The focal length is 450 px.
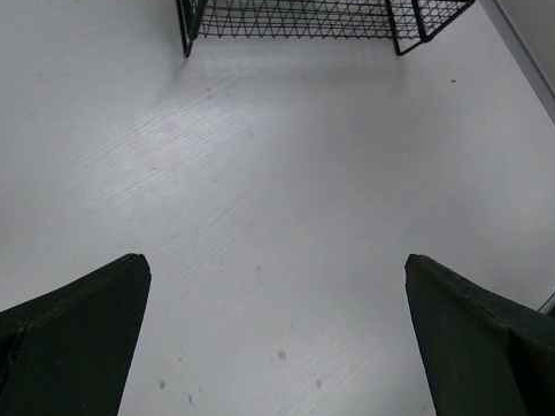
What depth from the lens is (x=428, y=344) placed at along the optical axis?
123 mm

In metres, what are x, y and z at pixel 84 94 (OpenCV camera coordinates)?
(-0.169, -0.099, 0.399)

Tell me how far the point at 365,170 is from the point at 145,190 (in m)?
0.22

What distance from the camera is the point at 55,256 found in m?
0.37

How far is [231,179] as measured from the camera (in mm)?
427

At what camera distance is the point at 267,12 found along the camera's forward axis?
46.7 centimetres

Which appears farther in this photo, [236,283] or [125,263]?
[236,283]

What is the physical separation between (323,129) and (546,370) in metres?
0.41

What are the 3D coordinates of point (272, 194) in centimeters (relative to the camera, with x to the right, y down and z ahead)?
(-0.4, -1.3, 43.7)

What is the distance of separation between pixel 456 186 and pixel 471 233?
5.6 centimetres

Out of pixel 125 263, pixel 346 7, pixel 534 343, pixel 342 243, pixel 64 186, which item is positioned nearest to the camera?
pixel 534 343

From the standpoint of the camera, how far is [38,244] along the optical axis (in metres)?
0.37

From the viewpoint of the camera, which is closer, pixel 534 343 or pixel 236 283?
pixel 534 343

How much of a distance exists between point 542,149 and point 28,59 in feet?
1.91

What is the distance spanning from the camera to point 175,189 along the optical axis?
0.41 metres

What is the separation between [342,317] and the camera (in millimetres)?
437

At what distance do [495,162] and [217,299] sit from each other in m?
0.37

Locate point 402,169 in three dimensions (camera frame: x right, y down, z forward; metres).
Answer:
(0.137, -0.042, 0.489)

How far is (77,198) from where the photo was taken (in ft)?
1.26

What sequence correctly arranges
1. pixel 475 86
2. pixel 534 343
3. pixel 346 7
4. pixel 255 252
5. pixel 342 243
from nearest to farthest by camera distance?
pixel 534 343, pixel 255 252, pixel 342 243, pixel 346 7, pixel 475 86

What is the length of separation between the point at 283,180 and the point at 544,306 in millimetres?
351

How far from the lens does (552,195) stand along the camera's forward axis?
55.3cm

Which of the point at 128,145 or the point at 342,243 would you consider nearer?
the point at 128,145
